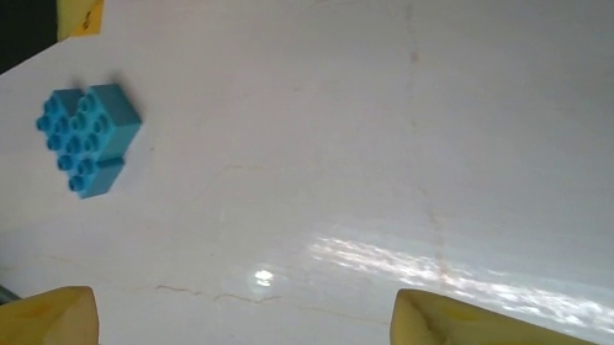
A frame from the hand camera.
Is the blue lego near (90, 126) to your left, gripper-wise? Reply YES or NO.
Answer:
YES
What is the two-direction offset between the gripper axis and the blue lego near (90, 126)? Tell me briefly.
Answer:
It's 8.7 centimeters left and 4.6 centimeters down.
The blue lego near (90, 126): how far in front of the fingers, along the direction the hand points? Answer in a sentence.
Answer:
Along the tool axis, the blue lego near (90, 126) sits beyond the tool tip by 18.0 centimeters.
